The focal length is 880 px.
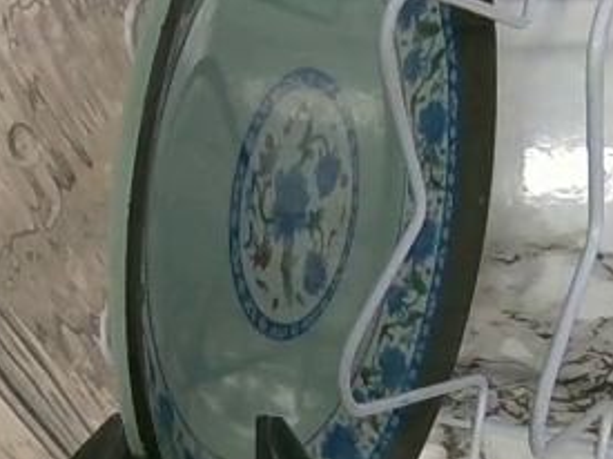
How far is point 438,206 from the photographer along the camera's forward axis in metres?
0.216

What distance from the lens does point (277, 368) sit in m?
0.174

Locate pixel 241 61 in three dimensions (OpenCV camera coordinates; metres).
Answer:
(-0.011, -0.028, 0.152)

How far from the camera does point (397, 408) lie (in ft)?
0.684

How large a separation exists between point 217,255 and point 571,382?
0.126m

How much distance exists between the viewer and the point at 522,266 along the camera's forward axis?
0.789 feet

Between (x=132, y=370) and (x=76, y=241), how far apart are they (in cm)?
2.2

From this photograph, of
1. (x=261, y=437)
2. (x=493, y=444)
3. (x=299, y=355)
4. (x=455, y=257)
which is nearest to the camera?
(x=261, y=437)

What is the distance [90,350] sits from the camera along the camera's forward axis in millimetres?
132

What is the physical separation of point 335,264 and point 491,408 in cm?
8.6

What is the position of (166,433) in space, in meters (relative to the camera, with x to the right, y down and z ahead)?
(-0.022, 0.033, 0.136)

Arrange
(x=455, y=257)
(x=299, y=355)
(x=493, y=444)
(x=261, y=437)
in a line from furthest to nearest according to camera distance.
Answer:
(x=493, y=444) → (x=455, y=257) → (x=299, y=355) → (x=261, y=437)

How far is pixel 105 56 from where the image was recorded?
126 millimetres

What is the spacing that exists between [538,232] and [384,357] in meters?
0.062

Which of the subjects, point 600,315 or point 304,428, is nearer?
point 304,428

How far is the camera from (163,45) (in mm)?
113

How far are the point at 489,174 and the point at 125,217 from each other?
0.140 m

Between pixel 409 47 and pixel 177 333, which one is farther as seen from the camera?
pixel 409 47

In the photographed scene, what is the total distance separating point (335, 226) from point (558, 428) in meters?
0.099

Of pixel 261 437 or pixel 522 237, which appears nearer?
pixel 261 437

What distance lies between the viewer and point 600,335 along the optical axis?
0.234 meters

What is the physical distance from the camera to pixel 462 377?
240 mm

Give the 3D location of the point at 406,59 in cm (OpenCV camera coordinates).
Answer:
(2.1, -3.6, 19.6)
